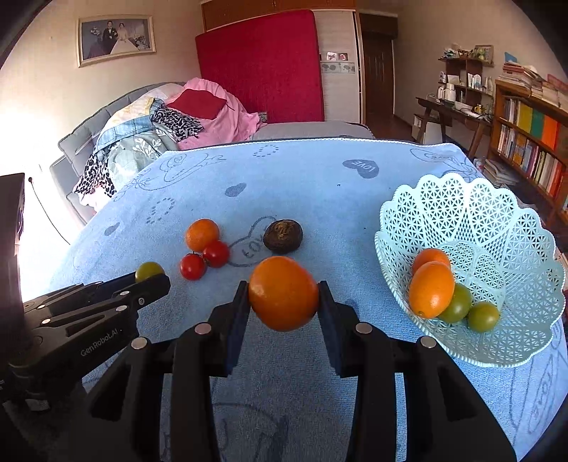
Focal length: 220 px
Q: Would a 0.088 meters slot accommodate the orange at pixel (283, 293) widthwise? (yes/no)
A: Yes
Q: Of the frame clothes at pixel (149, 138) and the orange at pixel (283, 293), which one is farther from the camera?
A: frame clothes
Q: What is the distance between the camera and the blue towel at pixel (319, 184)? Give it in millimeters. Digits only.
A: 318
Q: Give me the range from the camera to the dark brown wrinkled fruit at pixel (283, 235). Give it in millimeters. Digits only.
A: 218
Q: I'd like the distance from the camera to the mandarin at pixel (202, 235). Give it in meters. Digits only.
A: 0.223
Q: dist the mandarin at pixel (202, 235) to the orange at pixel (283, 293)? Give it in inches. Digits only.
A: 5.9
